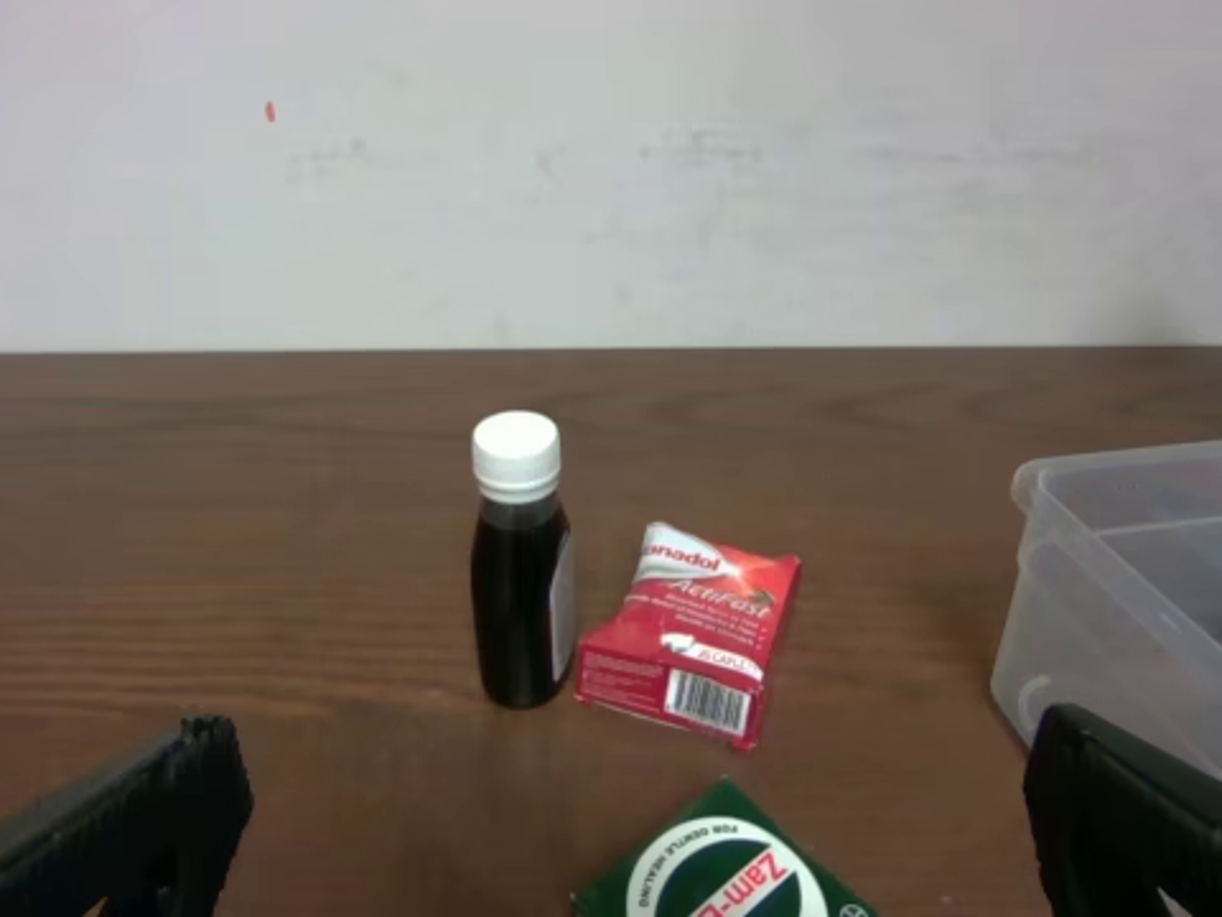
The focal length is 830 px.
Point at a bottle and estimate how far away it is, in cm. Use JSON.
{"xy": [523, 531], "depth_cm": 28.3}
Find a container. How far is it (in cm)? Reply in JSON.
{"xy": [1185, 531], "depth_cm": 31.7}
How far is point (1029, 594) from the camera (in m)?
0.296
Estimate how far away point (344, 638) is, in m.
0.356
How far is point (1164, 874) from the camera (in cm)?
7.2
